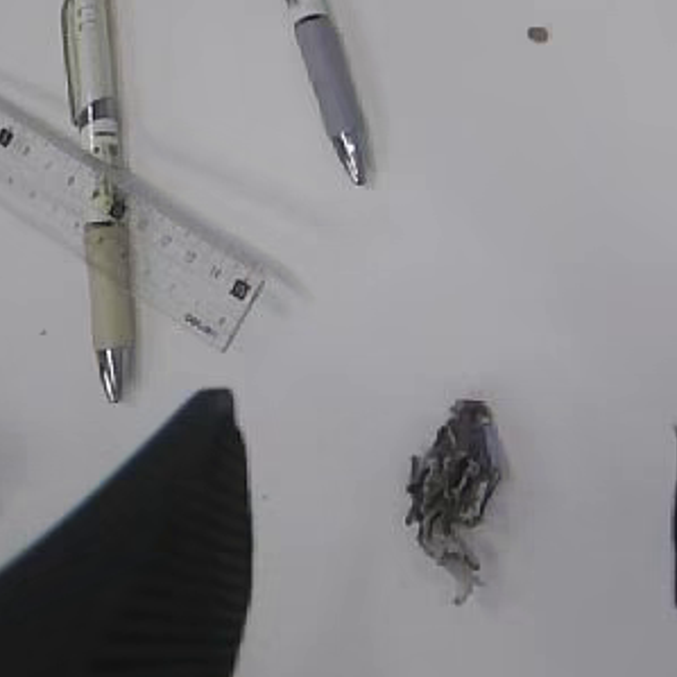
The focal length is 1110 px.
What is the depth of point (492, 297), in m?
0.335
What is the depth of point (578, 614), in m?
0.315
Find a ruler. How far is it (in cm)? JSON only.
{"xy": [193, 272], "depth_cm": 33.3}
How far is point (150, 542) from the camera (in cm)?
8.6
